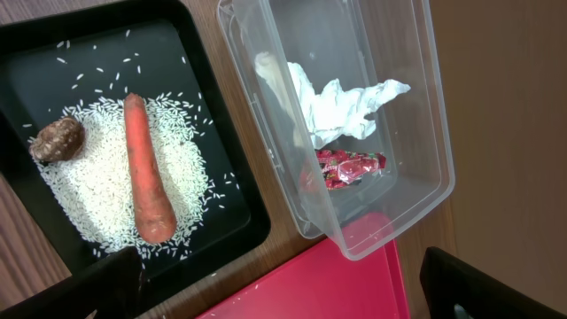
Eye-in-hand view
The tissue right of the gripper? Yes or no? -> Yes.
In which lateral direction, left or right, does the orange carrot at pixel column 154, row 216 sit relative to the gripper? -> left
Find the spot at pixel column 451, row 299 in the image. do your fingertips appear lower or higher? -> Higher.
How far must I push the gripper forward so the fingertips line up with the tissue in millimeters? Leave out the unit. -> 254
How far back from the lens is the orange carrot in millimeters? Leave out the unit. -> 272
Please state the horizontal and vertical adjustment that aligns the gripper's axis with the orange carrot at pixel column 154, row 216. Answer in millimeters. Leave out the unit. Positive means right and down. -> -123, 96
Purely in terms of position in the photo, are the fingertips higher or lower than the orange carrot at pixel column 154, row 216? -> Lower.
